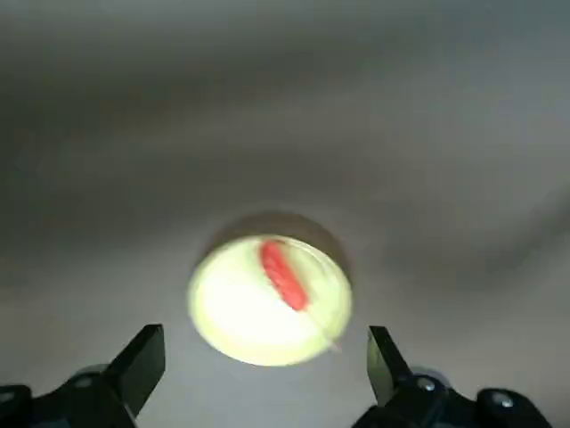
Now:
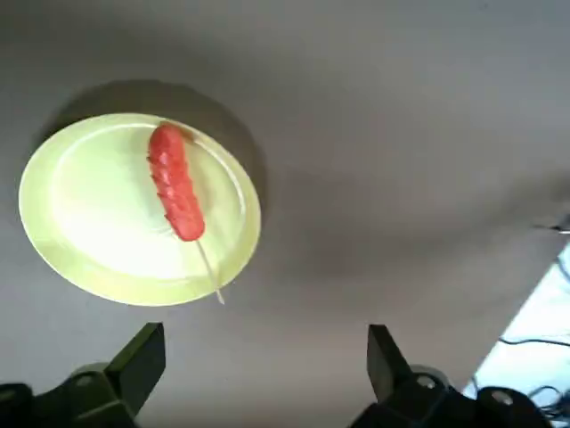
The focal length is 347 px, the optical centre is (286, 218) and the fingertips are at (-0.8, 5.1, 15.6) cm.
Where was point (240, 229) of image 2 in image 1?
[335, 293]
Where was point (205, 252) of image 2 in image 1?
[314, 316]
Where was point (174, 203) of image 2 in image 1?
[284, 288]
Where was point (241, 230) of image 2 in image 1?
[337, 294]
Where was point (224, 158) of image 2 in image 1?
[308, 247]
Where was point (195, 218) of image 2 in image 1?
[301, 295]
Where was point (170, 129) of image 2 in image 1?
[270, 244]
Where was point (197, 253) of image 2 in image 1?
[308, 318]
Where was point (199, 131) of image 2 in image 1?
[288, 237]
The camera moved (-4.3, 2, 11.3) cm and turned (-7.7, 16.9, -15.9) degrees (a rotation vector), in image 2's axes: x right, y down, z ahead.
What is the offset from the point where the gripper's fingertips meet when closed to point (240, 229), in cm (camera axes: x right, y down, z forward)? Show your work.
Same point in image 1: (335, 293)
Lens distortion: small
Without the rotation = (335, 293) rotated by (7.7, -16.9, 15.9) degrees = (217, 242)
Shift in x = 217 - 240 = -23 px
Pixels from centre = 217 - 286 = -69 px
Depth = (focal length × move right - pixels from centre × move ahead) / shift = (347 × (-4.3) - (-69) × 11.3) / (-23) = (-1492.1 - (-779.7)) / (-23) = -712.4 / (-23) = 31.0 cm
Right of the camera = (x - centre x) × depth / focal length = (240 - 286) × 31.0 / 347 = -4.1 cm
Down from the camera = (y - centre y) × depth / focal length = (229 - 218) × 31.0 / 347 = 1.0 cm
Offset = (right, down, depth) - fingertips = (-4.1, 1.0, 31.0) - (-0.8, 5.1, 15.6) = (-3.3, -4.1, 15.4) cm
Between the fingers? no
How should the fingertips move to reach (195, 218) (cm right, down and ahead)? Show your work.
Same point in image 1: (301, 295)
Lens distortion: small
Without the rotation = (301, 295) rotated by (7.7, -16.9, 15.9) degrees = (183, 236)
Shift in y = 236 - 218 = 18 px
Pixels from centre = 236 - 218 = 18 px
Depth = (focal length × move down - pixels from centre × move ahead) / shift = (347 × 2 - 18 × 11.3) / 18 = (694 - 203.4) / 18 = 490.6 / 18 = 27.3 cm
Right of the camera = (x - centre x) × depth / focal length = (195 - 286) × 27.3 / 347 = -7.2 cm
Down from the camera = (y - centre y) × depth / focal length = (218 - 218) × 27.3 / 347 = 0.0 cm
Offset = (right, down, depth) - fingertips = (-7.2, 0.0, 27.3) - (-0.8, 5.1, 15.6) = (-6.4, -5.1, 11.7) cm
Between the fingers? no
